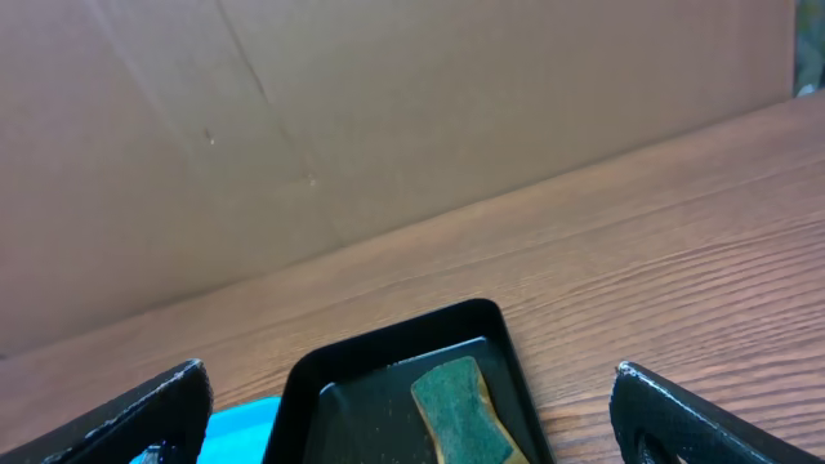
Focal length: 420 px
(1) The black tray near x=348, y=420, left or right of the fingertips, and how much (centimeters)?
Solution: 5.0cm to the left
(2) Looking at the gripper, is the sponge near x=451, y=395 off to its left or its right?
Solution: Right
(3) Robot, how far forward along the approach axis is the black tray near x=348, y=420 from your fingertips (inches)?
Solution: Approx. 6.8in
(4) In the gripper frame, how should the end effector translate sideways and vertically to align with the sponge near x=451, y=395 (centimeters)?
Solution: 2.8cm to the right, 14.7cm down
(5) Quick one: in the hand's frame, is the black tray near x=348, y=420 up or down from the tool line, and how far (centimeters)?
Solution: 21.1cm down
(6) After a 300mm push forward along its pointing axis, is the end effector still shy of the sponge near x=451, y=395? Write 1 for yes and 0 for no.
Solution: 0
